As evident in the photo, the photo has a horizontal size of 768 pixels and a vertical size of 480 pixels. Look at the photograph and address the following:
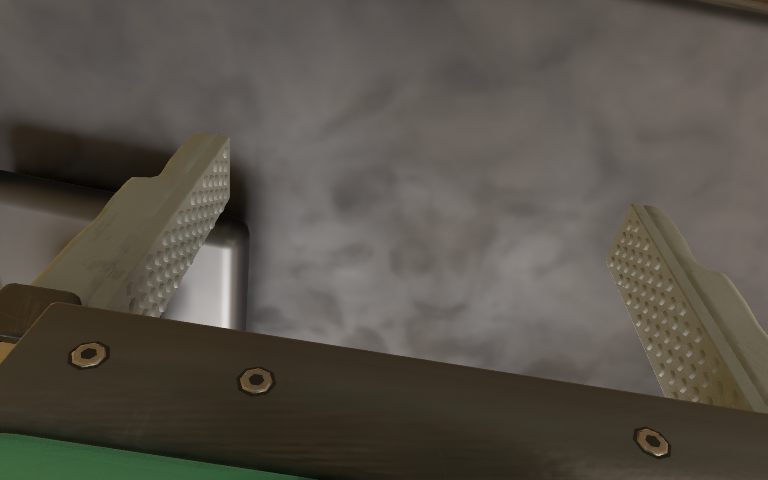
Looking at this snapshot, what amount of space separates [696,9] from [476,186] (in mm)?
92

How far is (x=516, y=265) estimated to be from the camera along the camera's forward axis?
0.244 m

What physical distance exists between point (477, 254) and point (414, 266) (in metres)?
0.028

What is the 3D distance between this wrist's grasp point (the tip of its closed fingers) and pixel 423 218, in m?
0.073

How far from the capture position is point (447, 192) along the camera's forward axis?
0.229 metres

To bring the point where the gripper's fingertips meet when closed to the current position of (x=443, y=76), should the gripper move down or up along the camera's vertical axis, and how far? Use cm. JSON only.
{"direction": "up", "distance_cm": 4.7}

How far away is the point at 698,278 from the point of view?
130mm

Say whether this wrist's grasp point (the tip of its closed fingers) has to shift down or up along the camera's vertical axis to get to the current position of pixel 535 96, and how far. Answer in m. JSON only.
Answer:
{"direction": "up", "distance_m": 0.040}

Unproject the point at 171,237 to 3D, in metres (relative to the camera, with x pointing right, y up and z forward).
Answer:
(-0.045, 0.001, 0.123)

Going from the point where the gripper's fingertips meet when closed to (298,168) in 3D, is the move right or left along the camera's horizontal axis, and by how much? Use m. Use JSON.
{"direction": "left", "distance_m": 0.046}

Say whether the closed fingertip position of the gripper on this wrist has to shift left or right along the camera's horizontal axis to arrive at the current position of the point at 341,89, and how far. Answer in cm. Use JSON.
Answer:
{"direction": "left", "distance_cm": 2.7}

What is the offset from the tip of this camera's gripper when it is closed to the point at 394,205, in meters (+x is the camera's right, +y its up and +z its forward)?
(-0.008, 0.003, 0.071)

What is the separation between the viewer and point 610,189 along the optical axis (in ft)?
0.725

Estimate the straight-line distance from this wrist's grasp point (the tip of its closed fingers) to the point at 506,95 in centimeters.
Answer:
6.6

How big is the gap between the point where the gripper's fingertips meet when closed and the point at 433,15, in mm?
71

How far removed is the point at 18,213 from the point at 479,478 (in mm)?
223

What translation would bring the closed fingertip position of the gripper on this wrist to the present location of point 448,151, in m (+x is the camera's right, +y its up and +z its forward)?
(0.013, 0.022, 0.056)

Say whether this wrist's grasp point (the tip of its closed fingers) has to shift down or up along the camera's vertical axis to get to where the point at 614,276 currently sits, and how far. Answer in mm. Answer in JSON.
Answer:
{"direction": "down", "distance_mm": 22}

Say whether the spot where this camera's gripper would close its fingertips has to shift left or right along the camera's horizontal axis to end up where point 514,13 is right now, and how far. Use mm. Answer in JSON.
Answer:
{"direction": "right", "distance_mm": 31}

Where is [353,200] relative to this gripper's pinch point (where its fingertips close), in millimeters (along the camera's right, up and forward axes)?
(-24, 5, 72)
